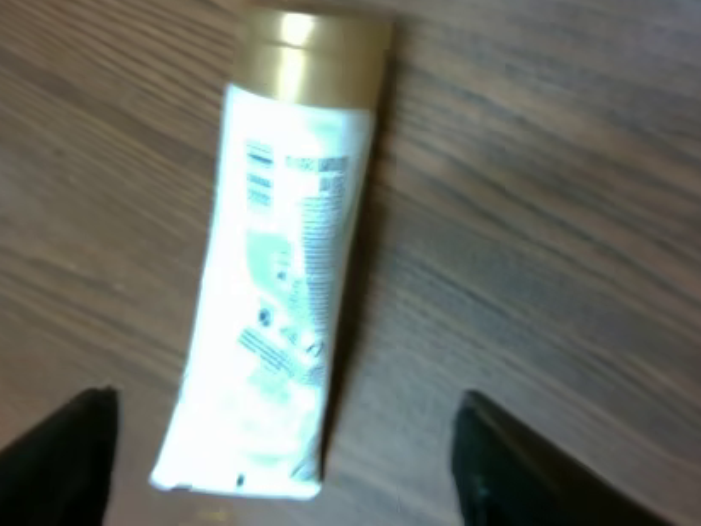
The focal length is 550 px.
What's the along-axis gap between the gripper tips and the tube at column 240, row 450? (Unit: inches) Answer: 3.6 inches
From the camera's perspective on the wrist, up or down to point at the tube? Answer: down
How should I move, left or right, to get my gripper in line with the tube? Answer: left
